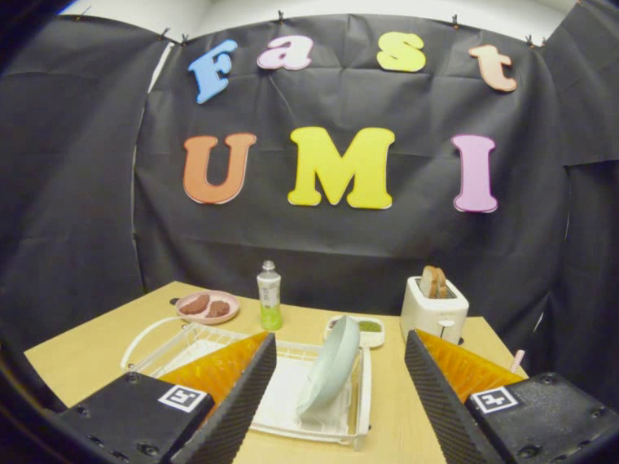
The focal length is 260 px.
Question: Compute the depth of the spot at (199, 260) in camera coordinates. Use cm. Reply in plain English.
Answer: The spot at (199, 260) sits 99.6 cm from the camera.

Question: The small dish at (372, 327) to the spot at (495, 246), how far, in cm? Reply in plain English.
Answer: The straight-line distance between the small dish at (372, 327) and the spot at (495, 246) is 55.0 cm.

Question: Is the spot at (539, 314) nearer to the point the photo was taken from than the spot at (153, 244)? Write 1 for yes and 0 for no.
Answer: 1

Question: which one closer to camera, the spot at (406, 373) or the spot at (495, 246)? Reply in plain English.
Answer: Weighing the spot at (406, 373) against the spot at (495, 246) for camera distance, the nearer is the spot at (406, 373).

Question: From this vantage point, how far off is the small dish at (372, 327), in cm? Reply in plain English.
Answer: Looking through the camera, the small dish at (372, 327) is about 69.6 cm away.

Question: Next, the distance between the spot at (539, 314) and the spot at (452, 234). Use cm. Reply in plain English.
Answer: The segment joining the spot at (539, 314) and the spot at (452, 234) has a length of 59.5 cm.

